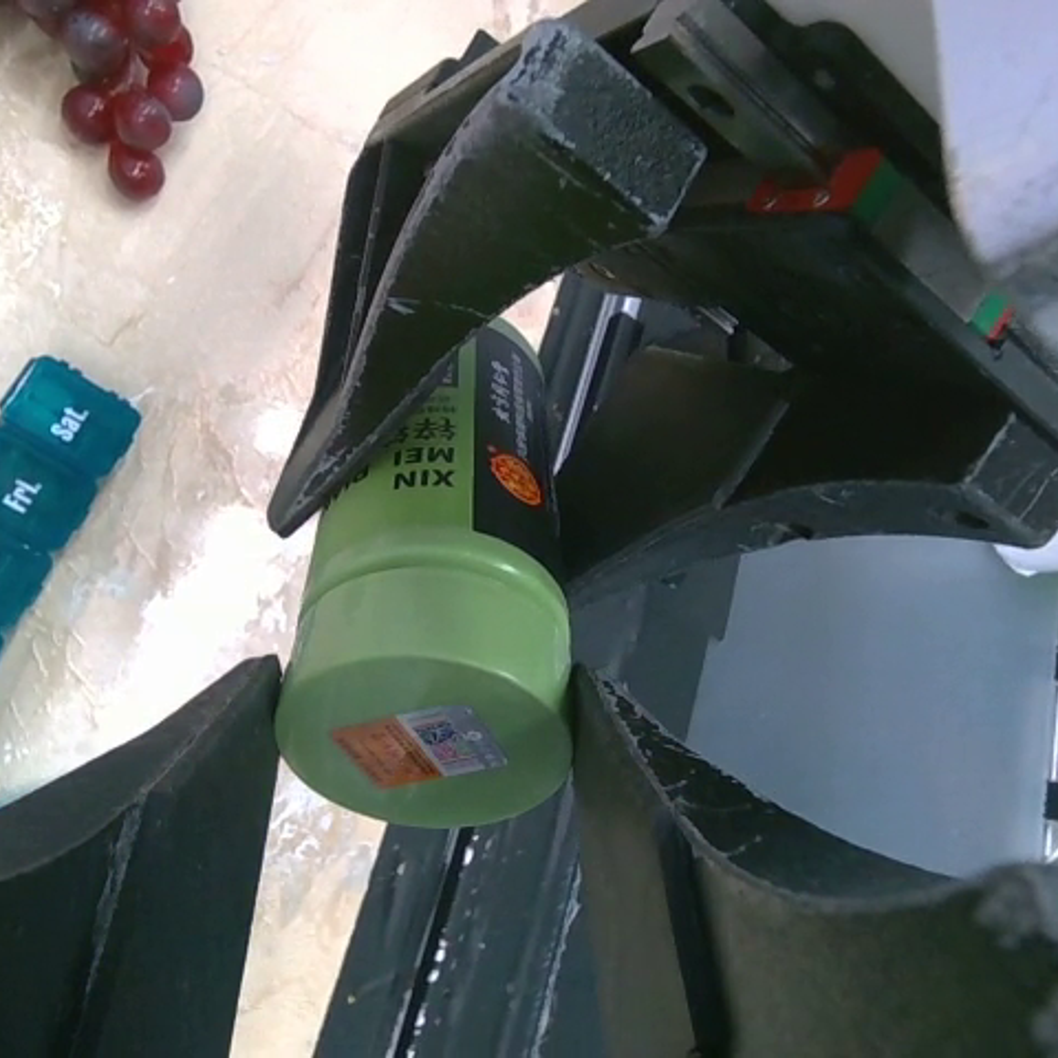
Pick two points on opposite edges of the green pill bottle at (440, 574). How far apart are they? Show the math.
True size ≈ 4.2 cm
Edge pixels: (309, 574), (556, 574)
Size in the image = 556 − 309 = 247 px
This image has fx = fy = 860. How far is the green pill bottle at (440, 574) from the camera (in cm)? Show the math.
Distance = focal length × true size / size in the image = 860 × 4.2 / 247 = 14.6 cm
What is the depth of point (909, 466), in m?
0.120
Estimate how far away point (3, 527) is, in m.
0.271
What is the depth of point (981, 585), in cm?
64.1
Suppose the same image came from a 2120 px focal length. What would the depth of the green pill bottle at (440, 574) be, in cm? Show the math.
Distance = focal length × true size / size in the image = 2120 × 4.2 / 247 = 36.0 cm
